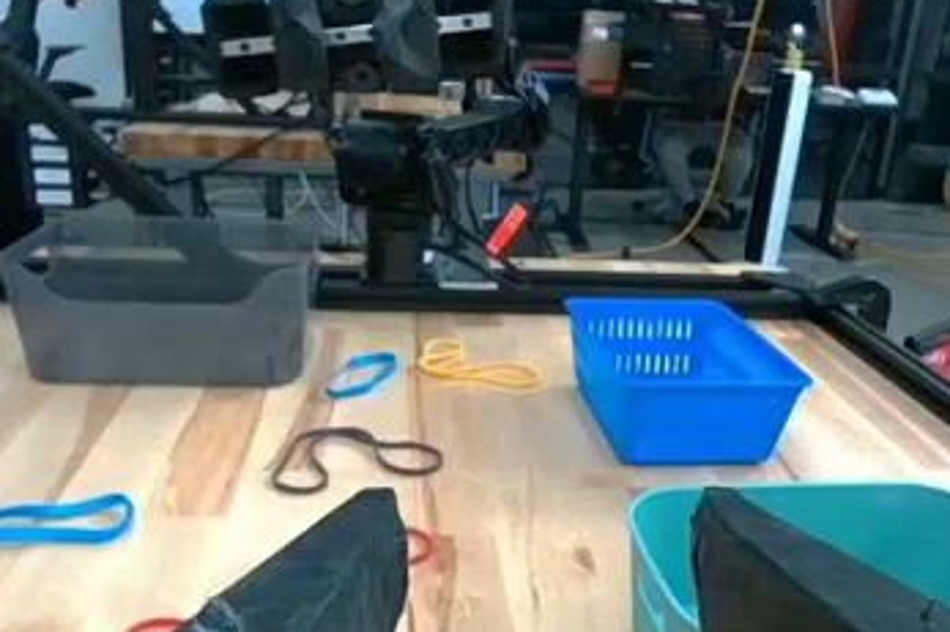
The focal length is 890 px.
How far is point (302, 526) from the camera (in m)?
0.434
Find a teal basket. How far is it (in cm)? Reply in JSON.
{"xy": [915, 529], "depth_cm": 37.5}
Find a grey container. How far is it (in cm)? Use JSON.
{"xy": [162, 302], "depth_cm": 55.5}
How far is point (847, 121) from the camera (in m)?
4.316
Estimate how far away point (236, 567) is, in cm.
39.7
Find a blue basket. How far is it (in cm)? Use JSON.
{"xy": [691, 389], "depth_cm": 47.9}
